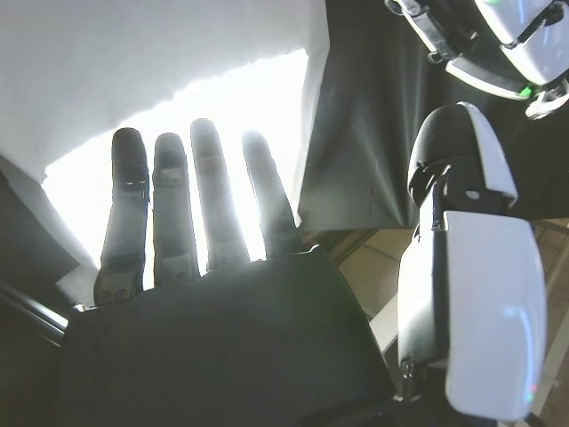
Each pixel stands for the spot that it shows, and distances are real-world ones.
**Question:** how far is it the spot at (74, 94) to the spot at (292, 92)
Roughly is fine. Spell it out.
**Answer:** Three hundred ninety-nine millimetres.

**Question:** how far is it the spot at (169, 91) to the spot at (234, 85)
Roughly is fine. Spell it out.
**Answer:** One hundred twenty-one millimetres.

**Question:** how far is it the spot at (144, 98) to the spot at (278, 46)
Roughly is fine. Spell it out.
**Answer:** Two hundred sixty-six millimetres.

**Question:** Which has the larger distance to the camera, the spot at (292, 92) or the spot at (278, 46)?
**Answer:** The spot at (292, 92).

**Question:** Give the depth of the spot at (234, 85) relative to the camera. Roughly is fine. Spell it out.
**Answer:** Four hundred ninety-seven millimetres.

